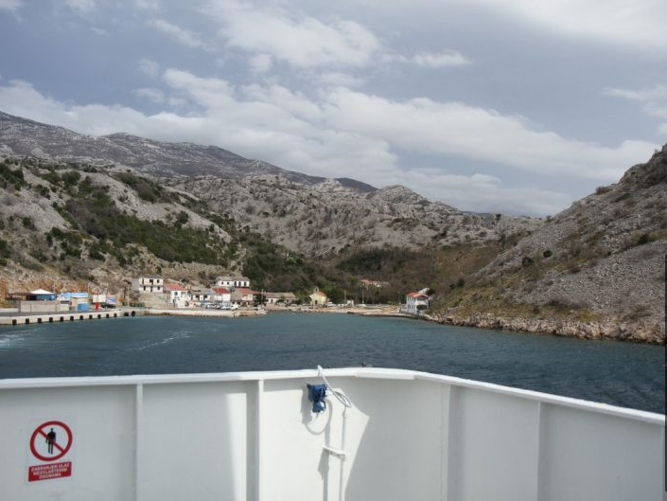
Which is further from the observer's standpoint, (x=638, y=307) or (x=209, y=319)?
(x=209, y=319)

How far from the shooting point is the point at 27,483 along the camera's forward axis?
3.46 metres

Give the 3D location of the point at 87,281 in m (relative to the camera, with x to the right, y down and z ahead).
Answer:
(-36.15, 4.59, 75.95)

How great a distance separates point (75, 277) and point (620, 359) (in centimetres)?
6906

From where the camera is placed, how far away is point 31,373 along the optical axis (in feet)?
75.4

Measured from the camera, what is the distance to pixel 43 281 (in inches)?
2634

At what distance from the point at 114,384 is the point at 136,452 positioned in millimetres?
510

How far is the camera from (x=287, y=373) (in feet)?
14.0

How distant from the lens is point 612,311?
43454 millimetres

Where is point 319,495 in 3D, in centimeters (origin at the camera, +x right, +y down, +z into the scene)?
(-12, 207, 442)

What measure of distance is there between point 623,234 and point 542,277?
9059 mm

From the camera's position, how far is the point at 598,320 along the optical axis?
4342cm

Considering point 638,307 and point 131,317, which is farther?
point 131,317

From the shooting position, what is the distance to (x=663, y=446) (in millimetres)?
3026

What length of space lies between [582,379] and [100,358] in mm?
24941

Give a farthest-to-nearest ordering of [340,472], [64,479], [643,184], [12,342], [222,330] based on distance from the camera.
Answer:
[643,184]
[222,330]
[12,342]
[340,472]
[64,479]

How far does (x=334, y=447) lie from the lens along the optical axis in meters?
4.49

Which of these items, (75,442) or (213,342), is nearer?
(75,442)

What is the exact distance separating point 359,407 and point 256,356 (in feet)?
91.7

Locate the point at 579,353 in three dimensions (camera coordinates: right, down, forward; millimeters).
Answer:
(15576, 6539, 33702)

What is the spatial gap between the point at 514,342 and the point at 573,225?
95.5 feet

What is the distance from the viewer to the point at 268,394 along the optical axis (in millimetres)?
4224

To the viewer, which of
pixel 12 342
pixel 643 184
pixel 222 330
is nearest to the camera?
pixel 12 342
